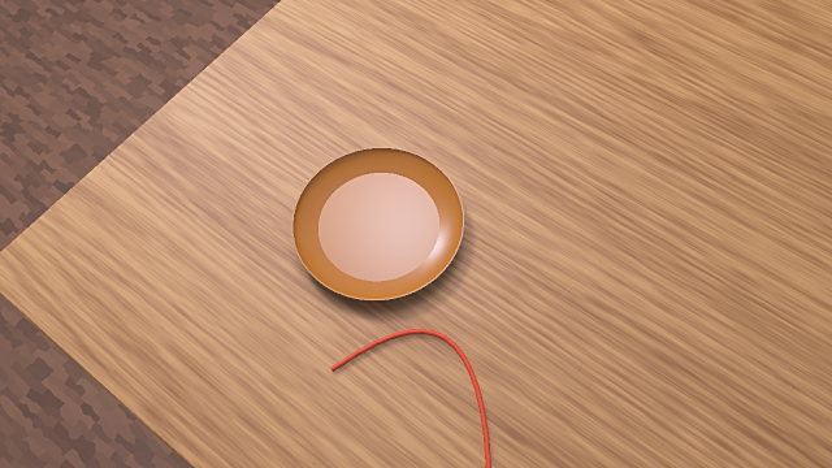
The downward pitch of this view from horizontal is 64°.
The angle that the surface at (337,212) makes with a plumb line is 90°.
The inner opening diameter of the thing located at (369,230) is 5.5 in.
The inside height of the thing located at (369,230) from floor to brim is 0.4 in.
